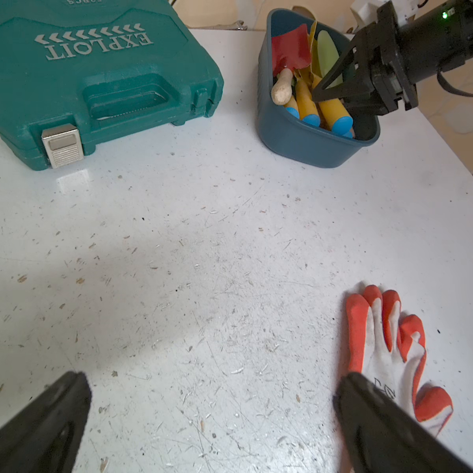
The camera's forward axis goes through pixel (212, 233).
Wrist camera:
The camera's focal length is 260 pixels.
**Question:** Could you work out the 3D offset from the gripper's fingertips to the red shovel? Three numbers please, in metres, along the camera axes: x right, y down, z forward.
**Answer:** (0.114, -0.295, 0.286)

